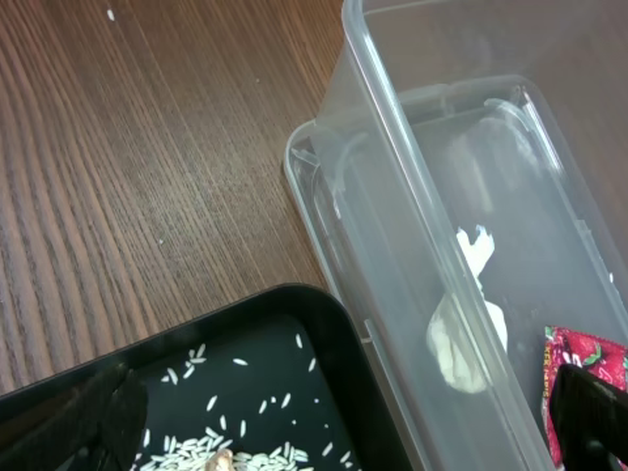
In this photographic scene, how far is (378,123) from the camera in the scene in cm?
13.4

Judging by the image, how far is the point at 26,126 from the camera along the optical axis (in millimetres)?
208

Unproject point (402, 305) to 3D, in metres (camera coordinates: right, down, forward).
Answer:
(0.044, 0.035, 0.207)

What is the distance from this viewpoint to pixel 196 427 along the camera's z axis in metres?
0.189

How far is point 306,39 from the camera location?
258 mm

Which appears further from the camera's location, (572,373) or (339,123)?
(339,123)

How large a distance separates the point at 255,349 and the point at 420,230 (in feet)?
0.354

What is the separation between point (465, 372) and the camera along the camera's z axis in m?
0.192

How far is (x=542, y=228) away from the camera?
26.3 centimetres

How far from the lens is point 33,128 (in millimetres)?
208

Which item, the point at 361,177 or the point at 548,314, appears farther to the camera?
the point at 548,314

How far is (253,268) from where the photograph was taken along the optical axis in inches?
8.51

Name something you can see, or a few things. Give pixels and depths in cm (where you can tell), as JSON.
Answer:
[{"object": "black tray", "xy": [257, 353], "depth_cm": 20.3}, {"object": "clear tub", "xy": [386, 156]}]

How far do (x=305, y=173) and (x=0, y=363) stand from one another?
6.27 inches

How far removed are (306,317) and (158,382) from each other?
0.070 meters

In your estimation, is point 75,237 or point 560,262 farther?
point 560,262

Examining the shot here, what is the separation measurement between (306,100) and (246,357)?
146mm

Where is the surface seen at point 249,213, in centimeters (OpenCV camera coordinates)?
(-3.3, -1.1, 22.3)
